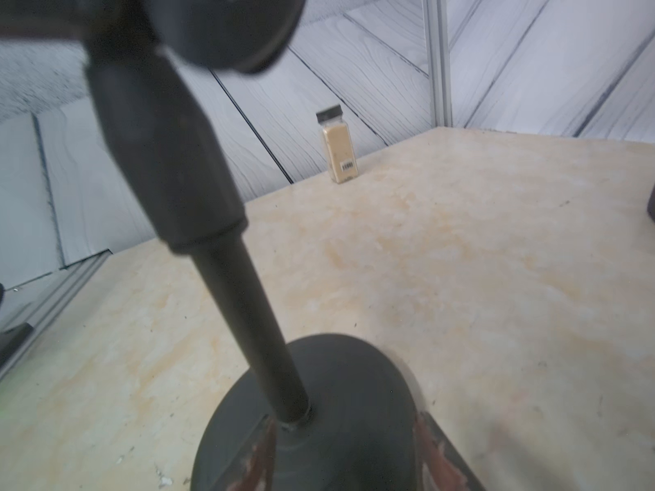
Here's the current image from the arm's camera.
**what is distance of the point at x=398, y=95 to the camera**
The scene depth at the point at x=398, y=95 is 58.7 centimetres.

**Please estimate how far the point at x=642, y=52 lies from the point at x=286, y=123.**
The point at x=286, y=123 lies at a distance from the point at x=642, y=52 of about 49.6 centimetres.

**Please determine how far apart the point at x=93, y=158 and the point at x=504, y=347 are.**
The straight-line distance between the point at x=93, y=158 and the point at x=504, y=347 is 60.7 centimetres.

